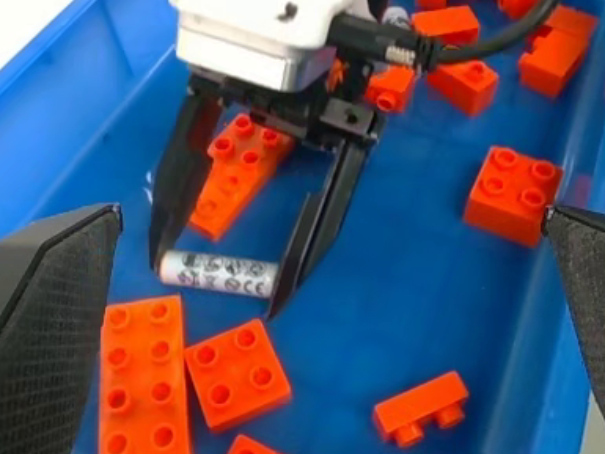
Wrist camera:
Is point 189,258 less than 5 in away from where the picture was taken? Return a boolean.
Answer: False
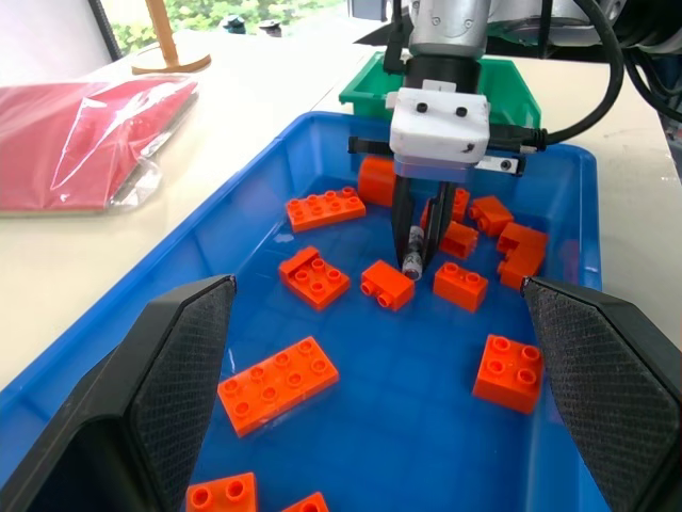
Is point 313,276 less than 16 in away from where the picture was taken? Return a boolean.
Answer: True
